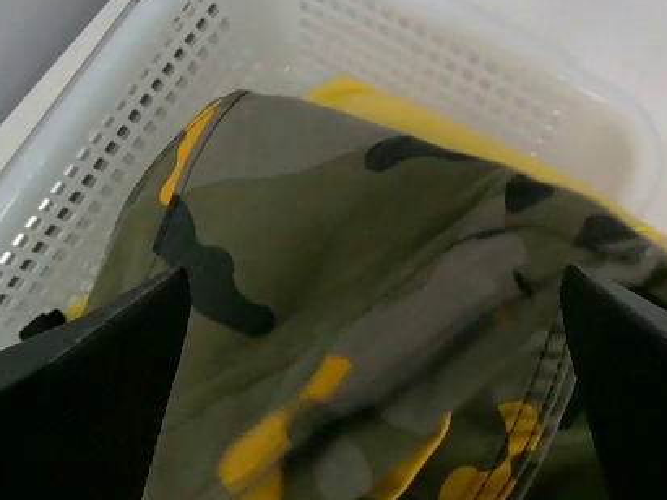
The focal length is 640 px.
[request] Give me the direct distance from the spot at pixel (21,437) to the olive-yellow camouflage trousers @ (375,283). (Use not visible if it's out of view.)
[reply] 17.8 cm
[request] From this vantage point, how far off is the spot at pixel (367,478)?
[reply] 21.7 cm
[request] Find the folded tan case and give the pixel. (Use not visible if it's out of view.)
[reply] not visible
